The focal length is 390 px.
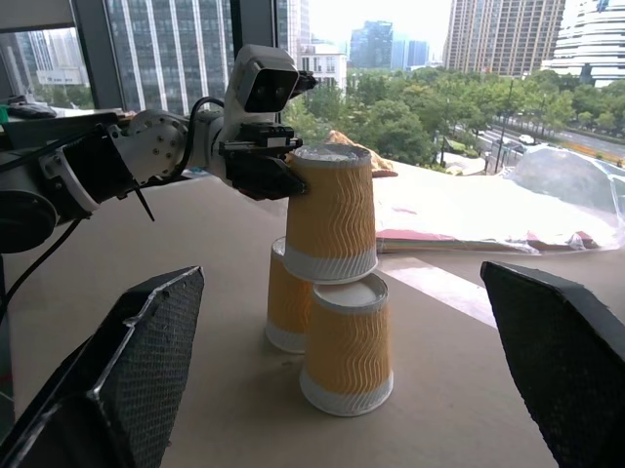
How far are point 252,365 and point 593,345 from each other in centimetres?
27.9

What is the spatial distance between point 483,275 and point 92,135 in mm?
340

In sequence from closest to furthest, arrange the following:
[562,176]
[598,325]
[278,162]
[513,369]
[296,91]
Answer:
[598,325]
[513,369]
[278,162]
[296,91]
[562,176]

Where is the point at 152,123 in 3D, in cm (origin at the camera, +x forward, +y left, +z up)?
(34.1, 13.9, 10.0)

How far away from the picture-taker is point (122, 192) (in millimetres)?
355

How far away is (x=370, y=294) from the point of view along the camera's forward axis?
0.871ft

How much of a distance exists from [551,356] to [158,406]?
0.08 metres

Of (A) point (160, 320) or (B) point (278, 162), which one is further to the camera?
(B) point (278, 162)

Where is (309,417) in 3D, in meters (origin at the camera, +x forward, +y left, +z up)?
(0.263, 0.000, -0.125)

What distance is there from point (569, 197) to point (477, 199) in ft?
0.42

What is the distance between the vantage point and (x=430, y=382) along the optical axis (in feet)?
0.95

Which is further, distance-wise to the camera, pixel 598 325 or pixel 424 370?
pixel 424 370

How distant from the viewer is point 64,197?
0.33 meters

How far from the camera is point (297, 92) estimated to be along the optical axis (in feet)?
1.11

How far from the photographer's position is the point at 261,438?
25.0 centimetres

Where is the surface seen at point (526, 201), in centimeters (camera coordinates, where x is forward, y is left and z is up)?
(57.0, -32.5, 5.1)

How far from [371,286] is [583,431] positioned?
20.9 centimetres

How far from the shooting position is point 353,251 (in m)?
0.26

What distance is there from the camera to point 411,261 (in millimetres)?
460

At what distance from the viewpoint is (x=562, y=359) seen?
0.230 ft

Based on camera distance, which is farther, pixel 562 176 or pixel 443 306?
pixel 562 176

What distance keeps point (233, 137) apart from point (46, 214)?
0.547 feet

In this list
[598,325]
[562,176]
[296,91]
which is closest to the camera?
[598,325]
